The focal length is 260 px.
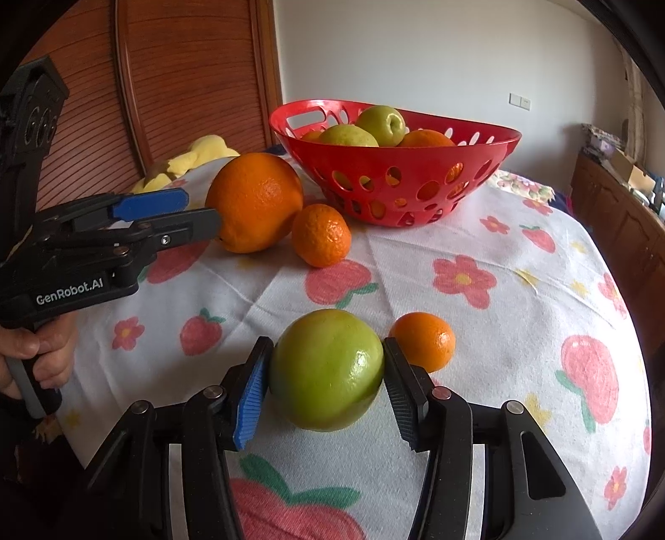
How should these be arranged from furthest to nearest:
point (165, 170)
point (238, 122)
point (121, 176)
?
point (238, 122)
point (121, 176)
point (165, 170)

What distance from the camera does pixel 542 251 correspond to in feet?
0.668

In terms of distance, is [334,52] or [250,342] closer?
[250,342]

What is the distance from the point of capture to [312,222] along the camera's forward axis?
173mm

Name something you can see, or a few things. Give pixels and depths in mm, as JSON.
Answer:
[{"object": "strawberry-print white cloth", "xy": [522, 292], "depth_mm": 167}, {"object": "round green apple", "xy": [327, 369], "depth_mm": 86}, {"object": "small orange mandarin", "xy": [423, 341], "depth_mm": 115}]

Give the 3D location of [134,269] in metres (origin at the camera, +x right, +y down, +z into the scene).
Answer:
(-0.080, -0.001, 0.083)

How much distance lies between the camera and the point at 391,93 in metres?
1.621

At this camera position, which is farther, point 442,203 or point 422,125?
point 422,125

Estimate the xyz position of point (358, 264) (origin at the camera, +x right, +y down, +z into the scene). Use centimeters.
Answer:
(2.0, -0.4, 19.9)

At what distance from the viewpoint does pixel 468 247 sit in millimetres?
210

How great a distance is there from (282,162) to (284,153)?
1.113 m

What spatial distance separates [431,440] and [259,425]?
8.7cm

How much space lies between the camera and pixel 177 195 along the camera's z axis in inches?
6.45

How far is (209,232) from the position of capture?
5.36 inches

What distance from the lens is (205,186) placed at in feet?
1.134

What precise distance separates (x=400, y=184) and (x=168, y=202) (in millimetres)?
167

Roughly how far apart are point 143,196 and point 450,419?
0.687 feet

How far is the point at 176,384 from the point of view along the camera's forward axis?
0.124m
